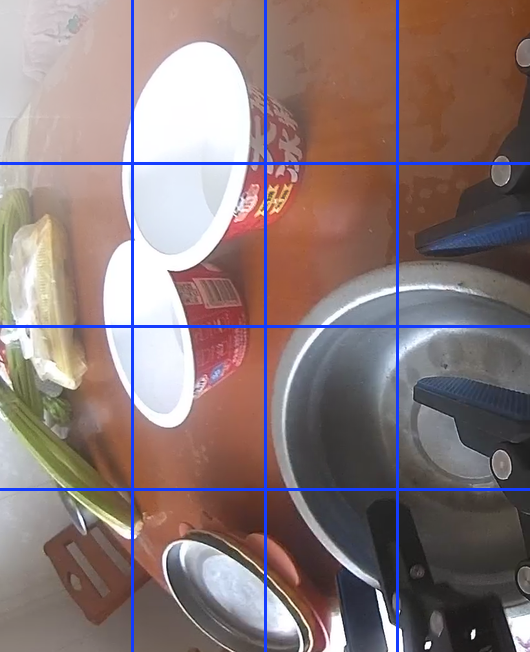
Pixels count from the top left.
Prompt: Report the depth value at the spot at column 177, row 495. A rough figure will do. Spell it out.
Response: Thirty-seven centimetres.

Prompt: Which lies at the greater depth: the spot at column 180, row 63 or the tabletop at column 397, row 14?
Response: The spot at column 180, row 63.

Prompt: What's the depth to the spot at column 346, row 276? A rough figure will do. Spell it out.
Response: Eighteen centimetres.

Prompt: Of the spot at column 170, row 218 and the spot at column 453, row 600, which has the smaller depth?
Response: The spot at column 453, row 600.

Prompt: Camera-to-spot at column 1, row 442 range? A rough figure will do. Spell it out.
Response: One hundred four centimetres.

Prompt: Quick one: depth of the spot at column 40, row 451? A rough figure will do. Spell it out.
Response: Forty-nine centimetres.

